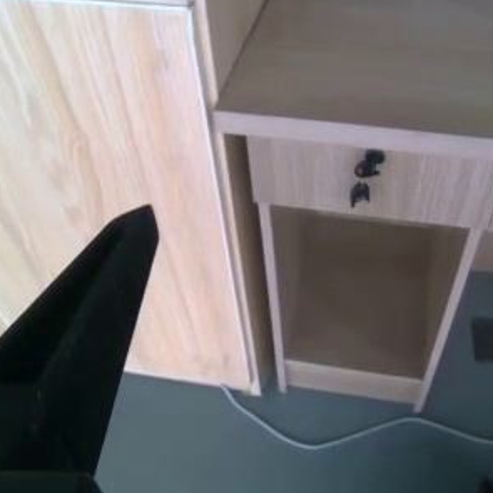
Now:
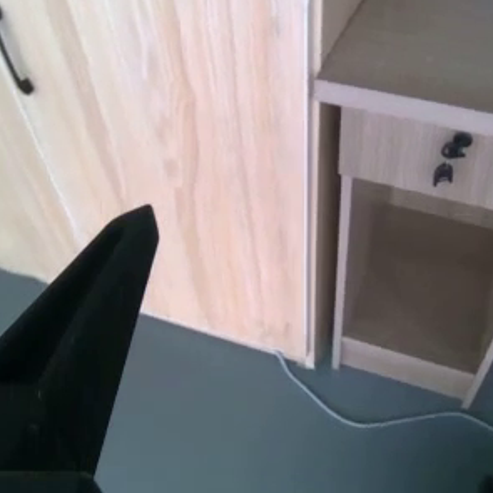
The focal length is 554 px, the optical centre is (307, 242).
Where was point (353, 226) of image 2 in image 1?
[279, 251]
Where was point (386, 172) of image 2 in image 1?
[303, 197]
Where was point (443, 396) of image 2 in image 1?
[394, 404]
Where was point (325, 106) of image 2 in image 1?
[228, 137]
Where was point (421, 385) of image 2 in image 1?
[371, 395]
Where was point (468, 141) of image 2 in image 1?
[381, 158]
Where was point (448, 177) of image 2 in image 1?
[365, 196]
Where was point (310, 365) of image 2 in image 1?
[255, 392]
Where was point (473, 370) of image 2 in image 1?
[420, 374]
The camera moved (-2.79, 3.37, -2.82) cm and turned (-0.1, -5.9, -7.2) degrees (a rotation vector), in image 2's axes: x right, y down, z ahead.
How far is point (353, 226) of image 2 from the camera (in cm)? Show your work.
Match in image 1: (279, 251)
Lens distortion: small
Without the rotation = (279, 251) rotated by (0.1, 5.9, 7.2) degrees = (335, 250)
Shift in y = 250 − 226 = 24 px
Pixels from centre = 250 − 242 = 8 px
Depth = (focal length × move down − pixels from centre × move ahead) ÷ shift = (554 × 3.37 − 8 × (-2.82)) ÷ 24 = (1866.98 − (-22.56)) ÷ 24 = 1889.54 ÷ 24 = 78.7 cm
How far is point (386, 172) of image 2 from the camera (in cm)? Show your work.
Match in image 1: (303, 197)
Lens distortion: small
Without the rotation = (303, 197) rotated by (0.1, 5.9, 7.2) degrees = (366, 199)
Shift in y = 199 − 172 = 27 px
Pixels from centre = 199 − 242 = -43 px
Depth = (focal length × move down − pixels from centre × move ahead) ÷ shift = (554 × 3.37 − (-43) × (-2.82)) ÷ 27 = (1866.98 − 121.26) ÷ 27 = 1745.72 ÷ 27 = 64.7 cm
